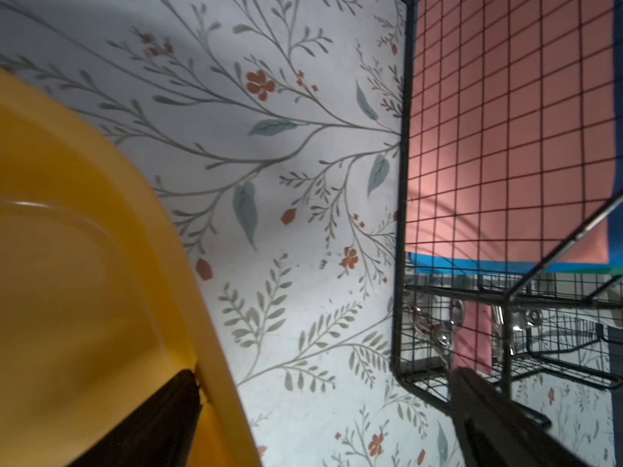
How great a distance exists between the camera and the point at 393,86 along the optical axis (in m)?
0.191

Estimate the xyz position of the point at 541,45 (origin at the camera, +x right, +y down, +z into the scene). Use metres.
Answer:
(0.110, -0.085, 0.121)

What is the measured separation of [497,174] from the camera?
0.130 metres

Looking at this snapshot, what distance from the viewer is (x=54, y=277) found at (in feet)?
0.329

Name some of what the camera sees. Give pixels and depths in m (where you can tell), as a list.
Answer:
- box (49,242): 0.100 m
- black wire organiser (514,282)

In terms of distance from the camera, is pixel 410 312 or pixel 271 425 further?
pixel 410 312

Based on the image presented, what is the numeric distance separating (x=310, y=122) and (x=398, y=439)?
0.657 ft

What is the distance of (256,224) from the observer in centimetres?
13.7

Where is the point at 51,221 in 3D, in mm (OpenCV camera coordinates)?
(-96, -4, 101)

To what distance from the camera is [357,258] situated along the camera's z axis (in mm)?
166

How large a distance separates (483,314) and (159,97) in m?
0.233

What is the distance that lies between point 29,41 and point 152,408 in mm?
130

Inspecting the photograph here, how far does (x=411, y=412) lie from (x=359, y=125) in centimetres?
18.8

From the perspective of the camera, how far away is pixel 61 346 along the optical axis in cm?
10.0

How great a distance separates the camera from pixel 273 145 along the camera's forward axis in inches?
5.66

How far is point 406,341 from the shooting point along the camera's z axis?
178mm

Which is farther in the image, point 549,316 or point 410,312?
point 549,316
